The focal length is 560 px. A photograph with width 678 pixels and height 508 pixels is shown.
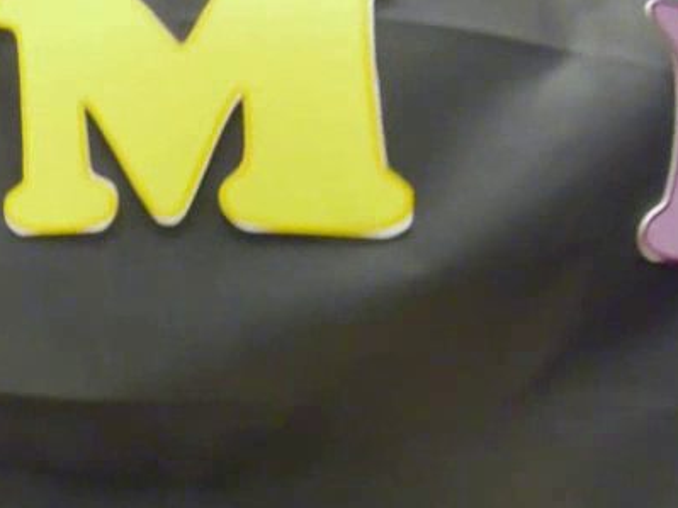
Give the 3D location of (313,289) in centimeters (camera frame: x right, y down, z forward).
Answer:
(-2.2, 3.4, 47.5)

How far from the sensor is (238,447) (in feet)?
1.580

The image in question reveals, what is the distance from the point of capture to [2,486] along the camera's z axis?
17.81 inches

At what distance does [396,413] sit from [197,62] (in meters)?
0.387

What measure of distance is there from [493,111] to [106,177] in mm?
338

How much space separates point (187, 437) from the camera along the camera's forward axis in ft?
1.557

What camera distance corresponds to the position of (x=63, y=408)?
456 millimetres

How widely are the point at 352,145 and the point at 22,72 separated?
0.292 meters

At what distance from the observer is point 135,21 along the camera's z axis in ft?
1.448

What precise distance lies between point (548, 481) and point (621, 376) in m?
0.146

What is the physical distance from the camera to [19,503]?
456 millimetres

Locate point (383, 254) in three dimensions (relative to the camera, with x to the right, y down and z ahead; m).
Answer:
(0.037, -0.002, 0.479)

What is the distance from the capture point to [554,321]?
1.651 feet

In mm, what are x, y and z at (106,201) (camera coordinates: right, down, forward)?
(-189, -59, 450)

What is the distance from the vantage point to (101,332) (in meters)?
0.457

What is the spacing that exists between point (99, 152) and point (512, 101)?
35.9 centimetres

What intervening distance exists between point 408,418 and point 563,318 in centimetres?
18.6

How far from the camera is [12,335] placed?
0.445 m
